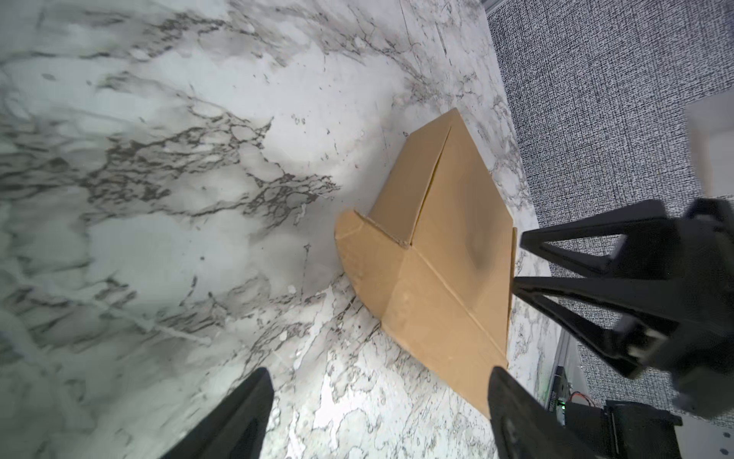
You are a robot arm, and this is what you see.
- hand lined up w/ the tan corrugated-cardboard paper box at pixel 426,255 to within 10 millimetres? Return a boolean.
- false
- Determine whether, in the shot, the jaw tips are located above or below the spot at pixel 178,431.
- In the shot, the jaw tips are above the spot at pixel 178,431.
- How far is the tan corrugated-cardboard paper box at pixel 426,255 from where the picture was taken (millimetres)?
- Somewhere near 149 millimetres.
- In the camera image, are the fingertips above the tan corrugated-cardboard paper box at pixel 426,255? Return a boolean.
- False.
